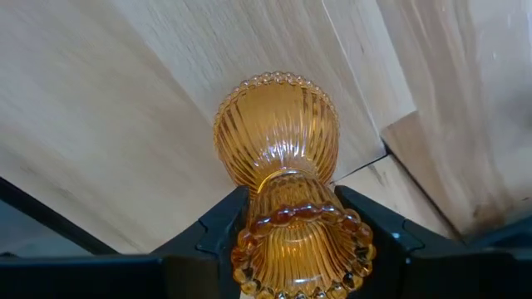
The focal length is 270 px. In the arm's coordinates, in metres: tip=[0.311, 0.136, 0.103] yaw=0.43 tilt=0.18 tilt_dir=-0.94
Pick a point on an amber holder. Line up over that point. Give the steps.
Amber holder: pixel (287, 154)
Going straight down, the gripper lands at: (296, 194)
Error right in the image ~ -0.002 m
Error up in the image ~ 0.010 m
Image right, in the arm's axes = (cos(yaw), sin(yaw)) = (cos(0.43), sin(0.43)) = (0.909, 0.417)
Image up, in the arm's axes = (-sin(yaw), cos(yaw)) = (-0.417, 0.909)
Move = error right * image right + error up * image up = -0.002 * (0.909, 0.417) + 0.010 * (-0.417, 0.909) = (-0.006, 0.008) m
Target = tip + move = (0.311, 0.136) + (-0.006, 0.008) = (0.305, 0.144) m
Distance to move = sqrt((-0.006)**2 + 0.008**2) = 0.010 m
Lined up before the move (within 0.02 m)? 0.010 < 0.02, so yes
